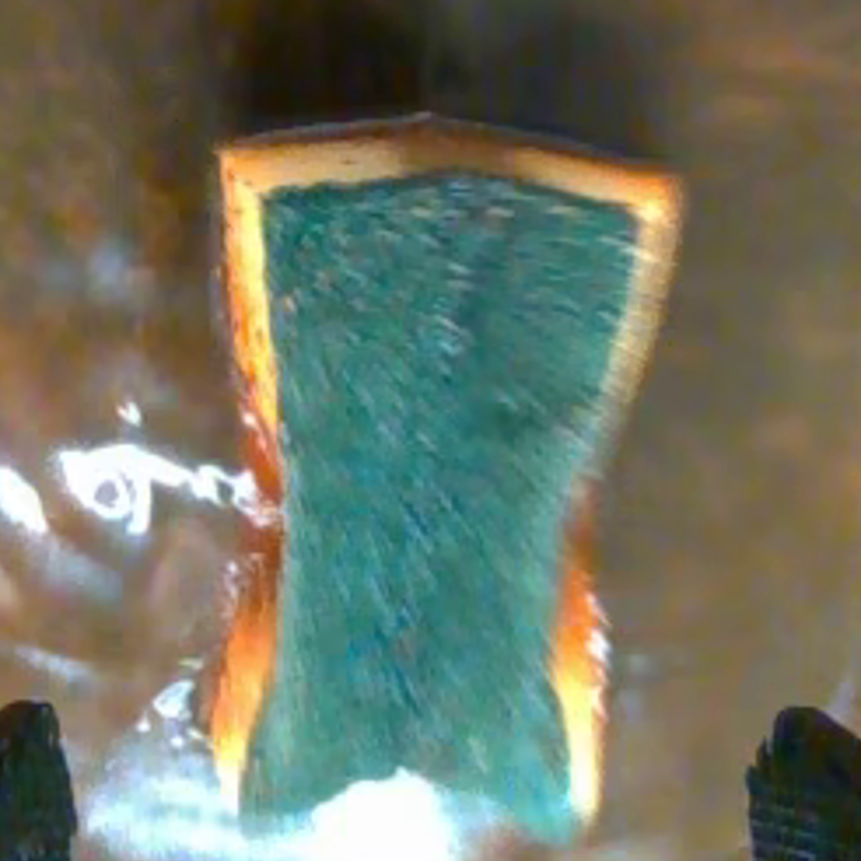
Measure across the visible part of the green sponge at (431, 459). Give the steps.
True size ≈ 8.2 cm
Opposite edges: (409, 769), (455, 126)
Size in the image = √((455 − 409)² + (769 − 126)²) = 645 px
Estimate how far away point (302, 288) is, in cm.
12.6
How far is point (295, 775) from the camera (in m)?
0.148
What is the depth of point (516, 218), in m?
0.127
